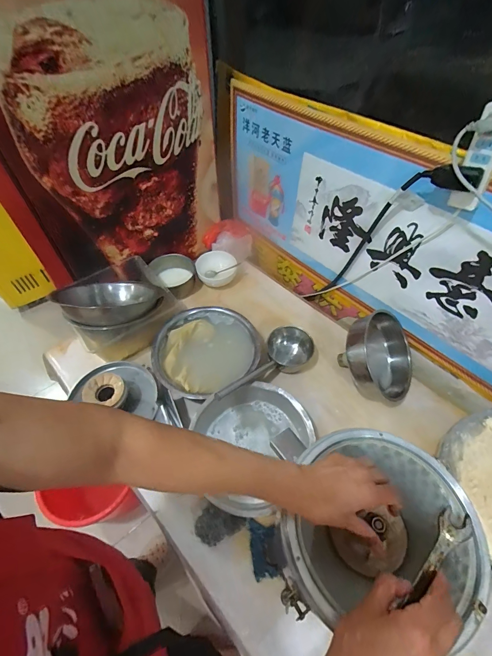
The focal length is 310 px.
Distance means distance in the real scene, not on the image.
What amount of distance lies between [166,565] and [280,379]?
2.478 ft

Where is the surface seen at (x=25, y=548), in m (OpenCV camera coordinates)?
(-0.174, 0.174, 0.247)

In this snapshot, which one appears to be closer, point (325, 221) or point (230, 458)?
point (230, 458)

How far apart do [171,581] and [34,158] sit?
1339mm

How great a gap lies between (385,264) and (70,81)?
90.2cm

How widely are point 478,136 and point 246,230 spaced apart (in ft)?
2.70

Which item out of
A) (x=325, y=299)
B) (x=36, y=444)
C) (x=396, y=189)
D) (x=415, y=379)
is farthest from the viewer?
(x=325, y=299)

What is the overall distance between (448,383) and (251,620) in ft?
2.65

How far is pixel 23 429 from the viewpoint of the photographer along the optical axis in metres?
0.26

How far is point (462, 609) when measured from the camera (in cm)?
34.1

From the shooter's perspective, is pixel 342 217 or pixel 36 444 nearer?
pixel 36 444

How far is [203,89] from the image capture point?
93.7 centimetres

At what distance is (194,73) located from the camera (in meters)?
0.91

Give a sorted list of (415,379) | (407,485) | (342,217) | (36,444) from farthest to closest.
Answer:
(415,379) → (342,217) → (407,485) → (36,444)

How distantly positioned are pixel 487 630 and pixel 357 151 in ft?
3.61

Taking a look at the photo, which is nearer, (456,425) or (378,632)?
(378,632)

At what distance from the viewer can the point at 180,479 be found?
1.131ft

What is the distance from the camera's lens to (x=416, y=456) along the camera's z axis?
437 mm

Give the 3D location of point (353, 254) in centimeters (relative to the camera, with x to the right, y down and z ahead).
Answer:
(32.9, -22.3, 95.8)

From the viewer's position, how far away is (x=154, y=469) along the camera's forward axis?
1.101 ft

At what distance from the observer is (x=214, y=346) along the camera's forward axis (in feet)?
3.18

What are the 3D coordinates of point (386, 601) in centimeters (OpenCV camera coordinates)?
(13.9, 27.2, 31.2)

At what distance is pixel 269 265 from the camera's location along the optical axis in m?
1.31
